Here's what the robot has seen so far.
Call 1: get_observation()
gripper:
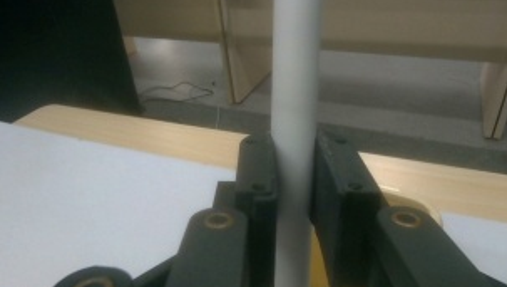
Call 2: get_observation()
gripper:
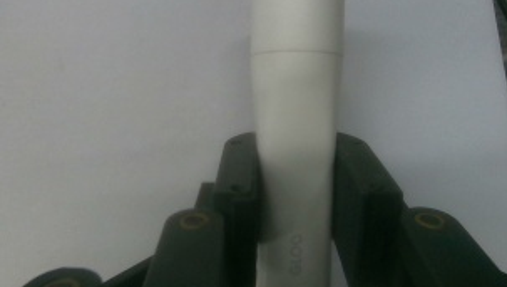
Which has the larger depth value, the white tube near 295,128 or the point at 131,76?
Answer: the point at 131,76
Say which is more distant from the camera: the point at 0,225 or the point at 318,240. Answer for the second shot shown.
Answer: the point at 0,225
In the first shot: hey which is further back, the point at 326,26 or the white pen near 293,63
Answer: the point at 326,26
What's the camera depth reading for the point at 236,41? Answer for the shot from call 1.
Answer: roughly 5.3 feet
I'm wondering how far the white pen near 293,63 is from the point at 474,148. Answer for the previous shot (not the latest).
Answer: roughly 5.2 feet
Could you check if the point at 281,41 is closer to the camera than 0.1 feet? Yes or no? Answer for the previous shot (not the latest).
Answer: no
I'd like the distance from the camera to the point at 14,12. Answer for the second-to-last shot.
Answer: roughly 3.3 feet
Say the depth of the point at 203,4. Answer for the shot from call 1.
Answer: roughly 5.1 feet
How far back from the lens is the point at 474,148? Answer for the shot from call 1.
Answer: roughly 4.7 feet
